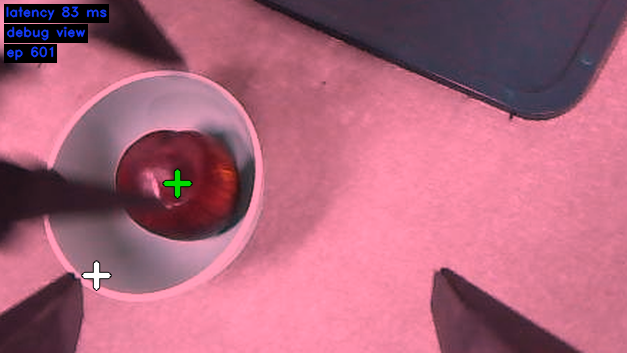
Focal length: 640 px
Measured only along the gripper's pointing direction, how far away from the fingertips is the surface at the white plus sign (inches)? 7.3 in.
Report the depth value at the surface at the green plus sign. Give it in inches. 12.5 in.
